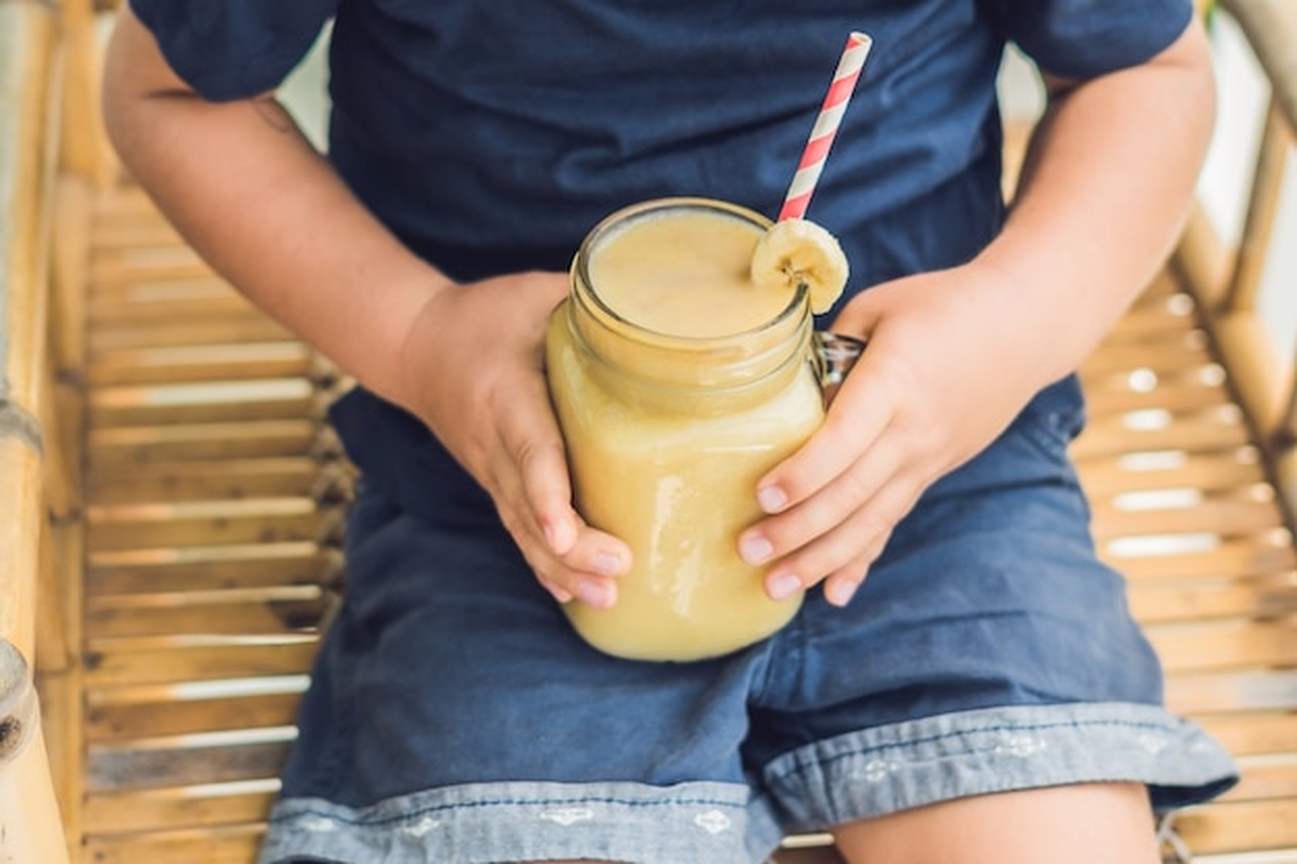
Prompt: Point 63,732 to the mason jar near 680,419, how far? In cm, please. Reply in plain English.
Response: It comes to 30.2 cm.

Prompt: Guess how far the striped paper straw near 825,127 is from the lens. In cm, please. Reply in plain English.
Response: About 79.5 cm from the camera.

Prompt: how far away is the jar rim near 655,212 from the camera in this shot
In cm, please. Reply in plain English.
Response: About 83.5 cm.

